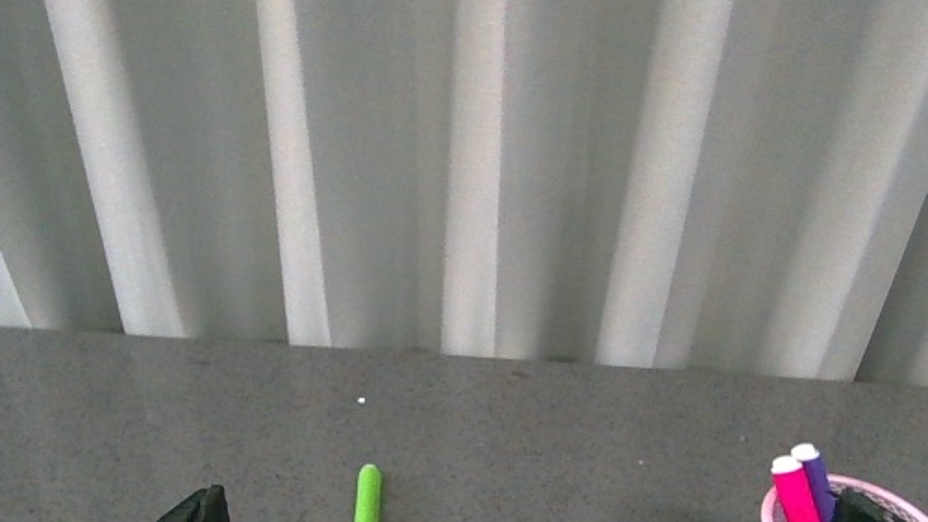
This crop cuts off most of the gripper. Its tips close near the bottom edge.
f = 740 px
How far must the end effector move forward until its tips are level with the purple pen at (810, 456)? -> 22.2 cm
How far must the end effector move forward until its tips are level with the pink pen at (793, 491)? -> 21.0 cm
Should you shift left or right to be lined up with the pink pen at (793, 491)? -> right
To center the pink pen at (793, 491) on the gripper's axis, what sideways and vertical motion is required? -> right 16.2 cm, down 17.1 cm
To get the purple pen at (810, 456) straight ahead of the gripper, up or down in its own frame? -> down
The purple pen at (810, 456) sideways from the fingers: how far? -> right 17.3 cm
